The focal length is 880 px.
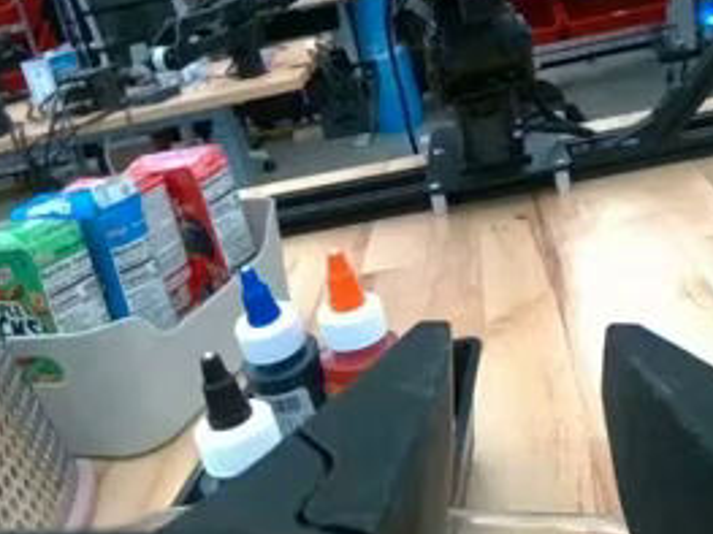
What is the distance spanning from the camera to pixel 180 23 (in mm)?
2211

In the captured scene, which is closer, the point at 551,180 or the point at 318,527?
the point at 318,527

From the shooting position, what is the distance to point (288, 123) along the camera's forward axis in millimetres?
2944

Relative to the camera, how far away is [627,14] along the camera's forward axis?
14.919 ft

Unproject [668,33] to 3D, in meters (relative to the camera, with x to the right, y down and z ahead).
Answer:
(1.679, -1.252, 4.508)

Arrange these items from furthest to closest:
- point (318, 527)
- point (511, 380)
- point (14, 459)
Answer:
1. point (511, 380)
2. point (14, 459)
3. point (318, 527)

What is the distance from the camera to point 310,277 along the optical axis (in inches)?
27.03

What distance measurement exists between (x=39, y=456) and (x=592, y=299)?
0.323 metres

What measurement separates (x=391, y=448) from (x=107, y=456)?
47.0 centimetres

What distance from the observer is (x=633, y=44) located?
4.559m

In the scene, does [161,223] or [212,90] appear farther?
[212,90]

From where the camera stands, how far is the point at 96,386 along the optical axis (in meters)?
0.486

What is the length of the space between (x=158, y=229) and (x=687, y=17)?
14.796ft

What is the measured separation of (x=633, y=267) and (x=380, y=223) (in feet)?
0.860

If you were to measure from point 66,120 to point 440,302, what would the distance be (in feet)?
5.952

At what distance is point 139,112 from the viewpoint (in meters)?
2.145

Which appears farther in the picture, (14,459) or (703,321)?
(703,321)

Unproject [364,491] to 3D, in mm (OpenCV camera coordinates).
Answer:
(1, 17, 66)

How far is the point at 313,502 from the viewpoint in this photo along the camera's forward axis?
65 millimetres

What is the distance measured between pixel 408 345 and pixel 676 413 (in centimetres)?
3.2

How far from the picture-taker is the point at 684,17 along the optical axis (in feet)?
14.624

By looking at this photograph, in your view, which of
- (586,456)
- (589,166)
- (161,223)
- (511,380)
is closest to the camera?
(586,456)

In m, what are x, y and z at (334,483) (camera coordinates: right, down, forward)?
(-0.001, 0.016, 0.067)
